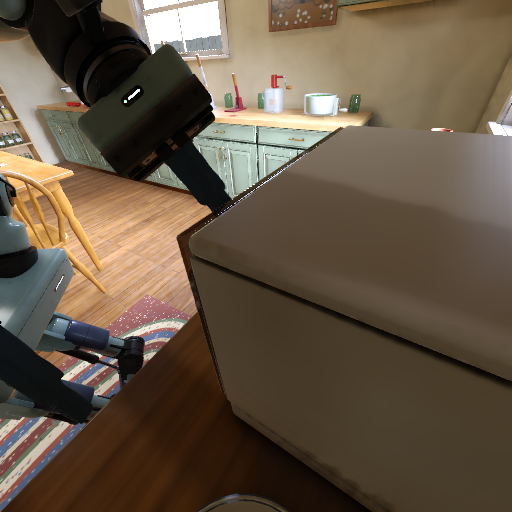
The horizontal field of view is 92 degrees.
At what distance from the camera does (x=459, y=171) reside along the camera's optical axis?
0.20m

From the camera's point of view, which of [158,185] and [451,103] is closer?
[451,103]

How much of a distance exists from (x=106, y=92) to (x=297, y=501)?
1.309 feet

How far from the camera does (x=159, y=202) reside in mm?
2794

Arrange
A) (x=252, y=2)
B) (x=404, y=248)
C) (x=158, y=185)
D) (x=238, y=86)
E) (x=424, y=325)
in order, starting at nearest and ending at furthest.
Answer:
1. (x=424, y=325)
2. (x=404, y=248)
3. (x=252, y=2)
4. (x=238, y=86)
5. (x=158, y=185)

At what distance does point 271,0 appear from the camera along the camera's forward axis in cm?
188.4

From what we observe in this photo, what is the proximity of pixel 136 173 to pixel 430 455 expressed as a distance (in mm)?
280

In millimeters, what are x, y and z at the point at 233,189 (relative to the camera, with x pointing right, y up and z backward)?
(-219, 646, -2392)

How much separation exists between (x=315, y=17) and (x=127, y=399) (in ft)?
8.27

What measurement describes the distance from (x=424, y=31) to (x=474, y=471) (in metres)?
2.33

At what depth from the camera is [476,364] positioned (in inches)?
3.47

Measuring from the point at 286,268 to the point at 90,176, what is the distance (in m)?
4.39

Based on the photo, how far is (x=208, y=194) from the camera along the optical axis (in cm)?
21.0

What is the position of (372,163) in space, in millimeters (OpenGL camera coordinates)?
(108, 86, -228)

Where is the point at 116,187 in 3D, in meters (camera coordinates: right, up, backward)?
(-1.817, 0.892, -3.206)

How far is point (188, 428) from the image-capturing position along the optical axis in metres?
0.30

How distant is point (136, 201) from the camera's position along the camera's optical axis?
9.322 ft

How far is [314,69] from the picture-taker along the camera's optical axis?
2.00 metres

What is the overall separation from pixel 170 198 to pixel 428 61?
254.9 cm

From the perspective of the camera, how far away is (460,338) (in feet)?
0.29

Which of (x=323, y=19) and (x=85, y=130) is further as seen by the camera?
(x=323, y=19)

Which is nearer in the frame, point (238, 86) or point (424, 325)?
point (424, 325)

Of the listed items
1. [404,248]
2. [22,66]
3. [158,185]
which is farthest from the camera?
[22,66]
